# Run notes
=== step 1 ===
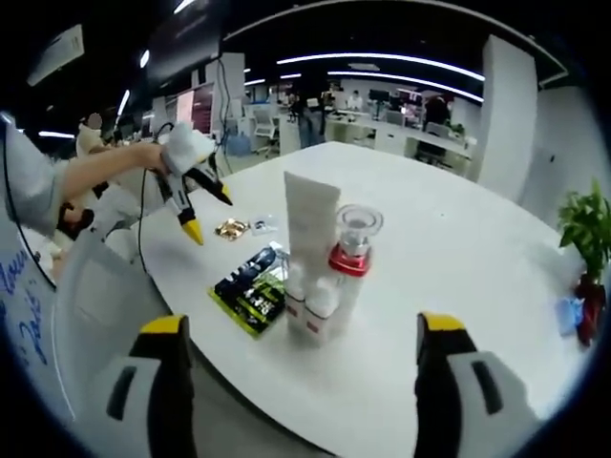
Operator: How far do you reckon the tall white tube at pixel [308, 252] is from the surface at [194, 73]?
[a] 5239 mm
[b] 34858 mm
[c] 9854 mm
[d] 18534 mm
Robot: a
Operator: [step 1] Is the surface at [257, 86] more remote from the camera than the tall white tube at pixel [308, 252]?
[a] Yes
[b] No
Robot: a
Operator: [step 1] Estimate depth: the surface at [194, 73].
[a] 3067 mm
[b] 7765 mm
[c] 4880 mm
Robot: a
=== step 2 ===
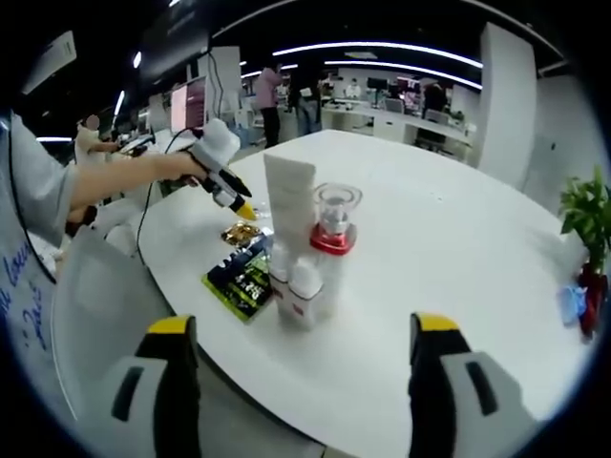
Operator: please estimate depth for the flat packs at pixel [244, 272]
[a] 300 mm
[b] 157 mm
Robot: a
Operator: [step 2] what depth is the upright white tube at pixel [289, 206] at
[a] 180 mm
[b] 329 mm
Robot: a
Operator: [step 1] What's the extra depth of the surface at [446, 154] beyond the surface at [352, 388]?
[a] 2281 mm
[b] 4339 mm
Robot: a
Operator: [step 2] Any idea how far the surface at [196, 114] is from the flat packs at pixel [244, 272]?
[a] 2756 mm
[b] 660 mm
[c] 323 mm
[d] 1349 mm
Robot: b
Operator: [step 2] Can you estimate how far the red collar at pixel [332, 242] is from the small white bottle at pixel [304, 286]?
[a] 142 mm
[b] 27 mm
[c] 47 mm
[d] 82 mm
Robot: c
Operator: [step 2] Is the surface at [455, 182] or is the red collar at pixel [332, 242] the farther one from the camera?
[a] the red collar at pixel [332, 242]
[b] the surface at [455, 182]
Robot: b
